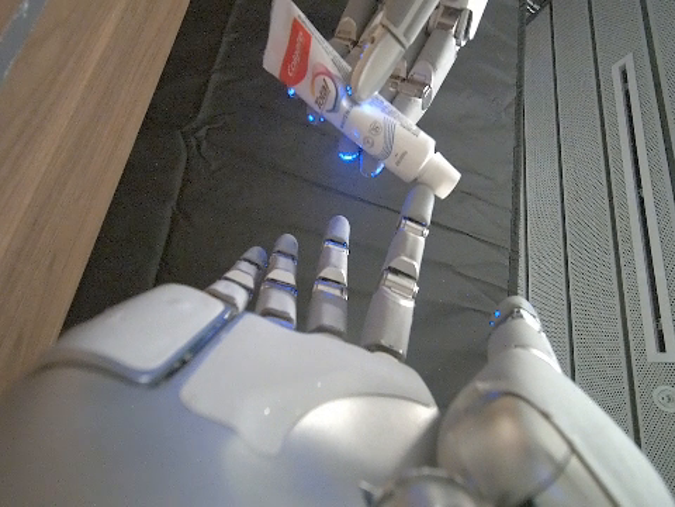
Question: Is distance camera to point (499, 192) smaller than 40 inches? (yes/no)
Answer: Yes

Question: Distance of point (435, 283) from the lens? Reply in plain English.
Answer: 26.9 inches.

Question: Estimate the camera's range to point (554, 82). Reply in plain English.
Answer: I'd estimate 66.8 inches.

